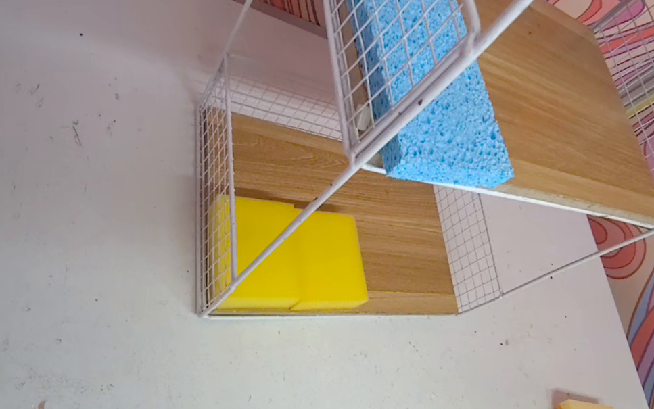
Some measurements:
Work out how far the spot at pixel <430, 82> is from the camera's viewpoint. Reply in plain English.
166 millimetres from the camera.
Tell me if the spot at pixel <381, 218> is beyond 1000 millimetres from the camera.
No.
What's the distance from my viewpoint to the spot at pixel <366, 269>? Reply in plain English.
Close to 478 millimetres.
From the camera, how far is the spot at pixel <432, 218>? Reply in plain English.
Looks like 564 millimetres.
